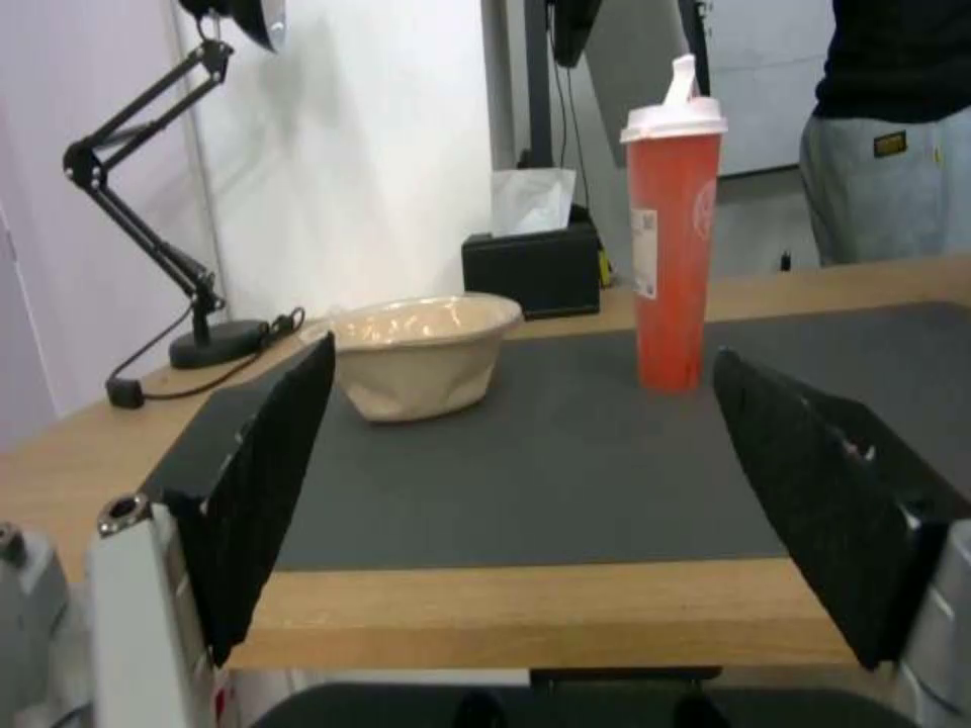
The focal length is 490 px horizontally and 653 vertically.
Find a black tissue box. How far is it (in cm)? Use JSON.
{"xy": [547, 271], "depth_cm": 71.6}
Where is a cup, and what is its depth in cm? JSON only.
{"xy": [673, 138], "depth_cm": 39.0}
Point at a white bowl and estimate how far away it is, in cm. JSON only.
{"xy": [416, 360], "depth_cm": 42.5}
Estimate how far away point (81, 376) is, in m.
0.98
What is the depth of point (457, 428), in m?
0.44
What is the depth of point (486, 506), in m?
0.34
